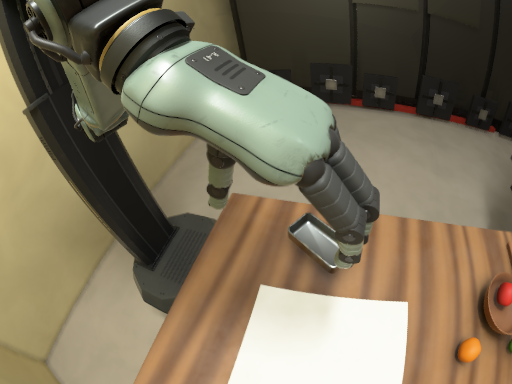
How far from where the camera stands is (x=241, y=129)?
0.105m

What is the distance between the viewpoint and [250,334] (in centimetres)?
31.1

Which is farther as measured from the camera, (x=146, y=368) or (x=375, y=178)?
(x=375, y=178)

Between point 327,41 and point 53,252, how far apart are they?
301.7 cm

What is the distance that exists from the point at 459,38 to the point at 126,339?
3.768m

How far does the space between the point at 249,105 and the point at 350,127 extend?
224.3 centimetres

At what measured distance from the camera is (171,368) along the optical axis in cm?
27.9

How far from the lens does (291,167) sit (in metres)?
0.107

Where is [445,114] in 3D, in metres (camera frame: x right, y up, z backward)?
(2.156, 0.882, -1.877)

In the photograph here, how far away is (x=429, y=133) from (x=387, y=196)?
1.177 metres

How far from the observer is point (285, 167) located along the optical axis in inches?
4.21

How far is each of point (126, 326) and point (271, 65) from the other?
9.331ft

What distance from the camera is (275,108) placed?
111 mm

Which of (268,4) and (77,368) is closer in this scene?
(77,368)

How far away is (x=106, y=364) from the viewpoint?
836 millimetres

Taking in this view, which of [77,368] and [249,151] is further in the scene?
[77,368]

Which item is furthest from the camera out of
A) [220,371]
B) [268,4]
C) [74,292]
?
[268,4]

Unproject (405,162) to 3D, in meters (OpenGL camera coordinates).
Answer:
(1.231, 0.243, -1.602)

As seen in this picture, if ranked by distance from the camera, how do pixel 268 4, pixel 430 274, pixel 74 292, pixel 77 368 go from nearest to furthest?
pixel 430 274 → pixel 77 368 → pixel 74 292 → pixel 268 4

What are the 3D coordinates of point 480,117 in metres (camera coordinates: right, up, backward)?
(2.597, 0.862, -1.639)

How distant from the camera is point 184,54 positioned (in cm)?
10.5

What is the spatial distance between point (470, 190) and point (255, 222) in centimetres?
188.9

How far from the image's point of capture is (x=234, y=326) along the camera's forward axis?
1.074 ft
